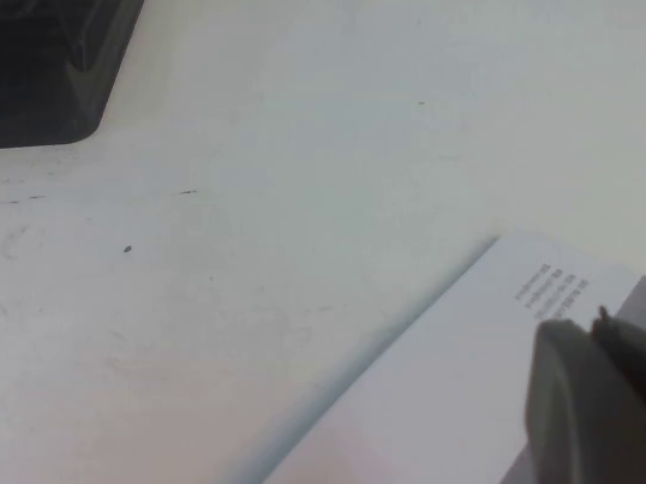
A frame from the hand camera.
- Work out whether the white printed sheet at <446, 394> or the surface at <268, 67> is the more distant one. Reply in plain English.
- That's the surface at <268, 67>.
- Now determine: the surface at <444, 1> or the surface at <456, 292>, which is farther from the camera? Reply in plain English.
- The surface at <444, 1> is the farther one.
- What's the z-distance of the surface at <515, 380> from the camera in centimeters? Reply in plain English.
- Depth: 26.8 cm.
